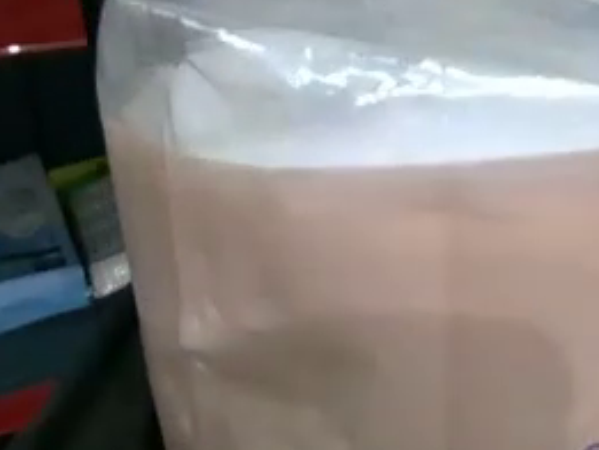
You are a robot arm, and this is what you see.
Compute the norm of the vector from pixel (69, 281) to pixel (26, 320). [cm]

I'd say 6 centimetres.

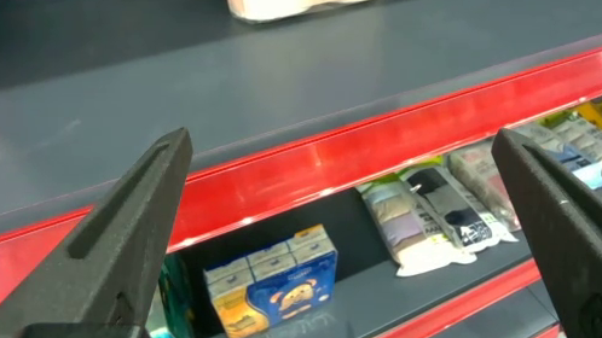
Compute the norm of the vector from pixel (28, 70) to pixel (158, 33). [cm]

I'd say 10 centimetres.

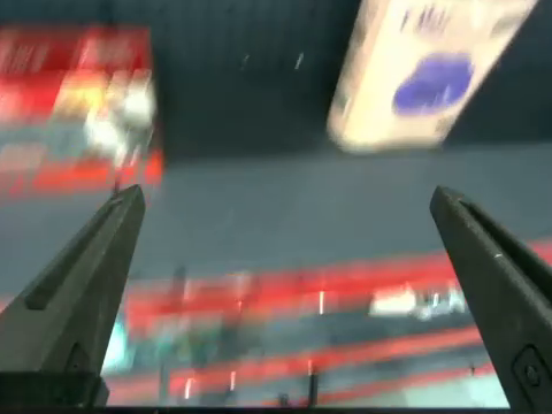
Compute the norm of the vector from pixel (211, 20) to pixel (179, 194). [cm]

I'd say 20 centimetres.

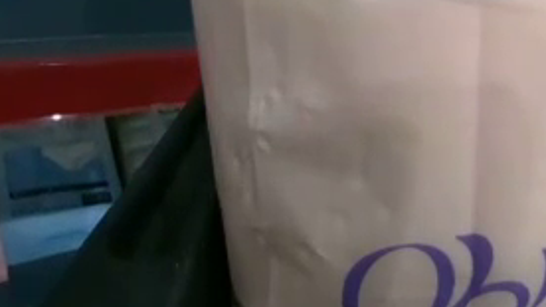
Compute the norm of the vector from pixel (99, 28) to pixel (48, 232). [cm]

I'd say 36 centimetres.

